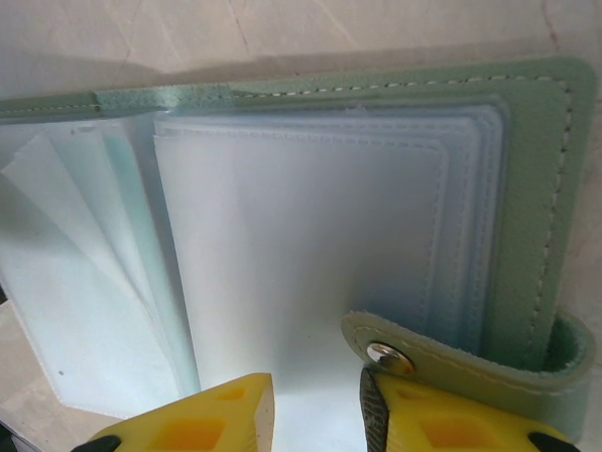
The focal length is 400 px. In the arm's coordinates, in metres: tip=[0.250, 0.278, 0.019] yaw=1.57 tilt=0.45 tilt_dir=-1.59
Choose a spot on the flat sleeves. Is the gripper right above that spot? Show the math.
Flat sleeves: at (299, 252)
Going straight down, the gripper lands at: (327, 383)
Error right in the picture ~ -0.006 m
Error up in the picture ~ 0.035 m
Picture right, in the arm's axes = (cos(yaw), sin(yaw)) = (cos(1.57), sin(1.57)) = (0.001, 1.000)
Picture up, in the arm's axes = (-sin(yaw), cos(yaw)) = (-1.000, 0.001)
Move = error right * picture right + error up * picture up = -0.006 * (0.001, 1.000) + 0.035 * (-1.000, 0.001) = (-0.035, -0.006) m
Target = tip + move = (0.250, 0.278) + (-0.035, -0.006) = (0.215, 0.272) m
Distance to move = sqrt((-0.035)**2 + (-0.006)**2) = 0.036 m
Lined up (within 0.02 m)? 0.036 >= 0.02, so no
